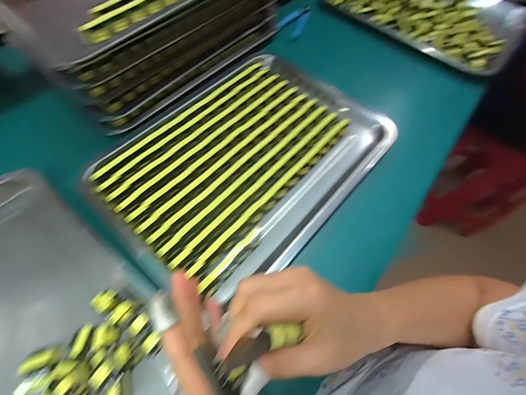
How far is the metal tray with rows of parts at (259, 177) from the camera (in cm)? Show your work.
Endpoints: (147, 271), (383, 115)
Real size: about 39.9 cm
Size in pixels = sqrt((383 - 147)^2 + (271 - 115)^2) = 283 px
Focal length: about 250 px
Depth = focal length * real size / size in pixels = 250 * 39.9 / 283 = 35.2 cm
